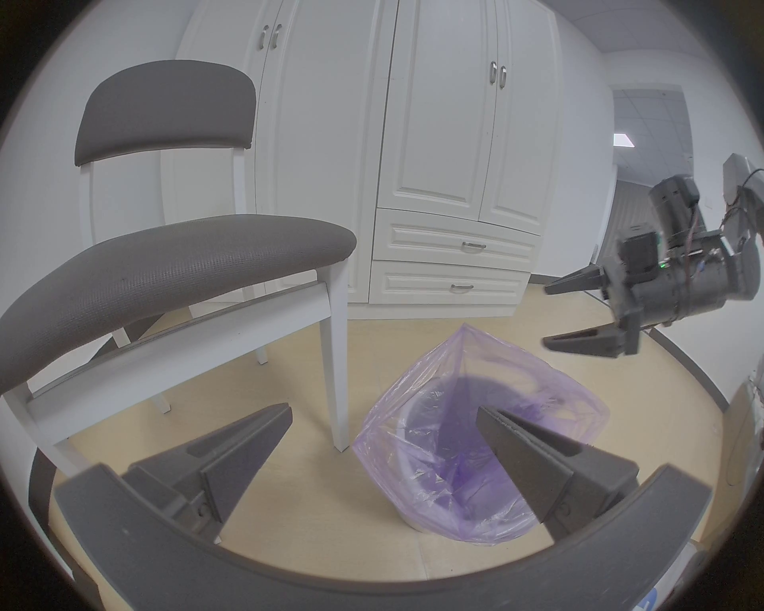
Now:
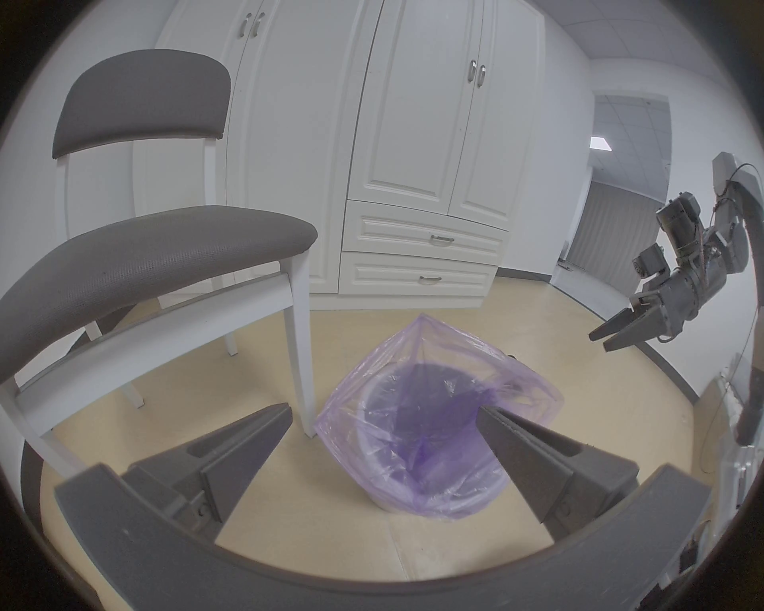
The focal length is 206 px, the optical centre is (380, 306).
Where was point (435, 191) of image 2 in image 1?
[465, 197]
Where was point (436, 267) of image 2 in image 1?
[468, 275]
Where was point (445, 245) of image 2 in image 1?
[477, 252]
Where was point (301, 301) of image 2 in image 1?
[339, 312]
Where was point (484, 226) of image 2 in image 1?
[516, 231]
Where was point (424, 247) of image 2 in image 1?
[456, 255]
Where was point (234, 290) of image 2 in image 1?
[269, 301]
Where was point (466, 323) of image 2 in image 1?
[499, 332]
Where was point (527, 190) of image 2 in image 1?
[555, 192]
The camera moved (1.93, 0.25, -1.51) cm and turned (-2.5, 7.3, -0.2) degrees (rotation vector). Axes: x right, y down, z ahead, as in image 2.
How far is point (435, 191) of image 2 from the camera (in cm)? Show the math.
Same point in image 1: (465, 197)
Lens distortion: too large to triangulate
Depth ≈ 69.9 cm
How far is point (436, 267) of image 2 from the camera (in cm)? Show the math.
Same point in image 1: (468, 275)
Lens distortion: small
Without the rotation = (468, 275) rotated by (2.5, -7.3, 0.2) degrees = (439, 268)
Disparity in x = 439 − 436 = 3 px, too small to triangulate
Depth ≈ 87.9 cm
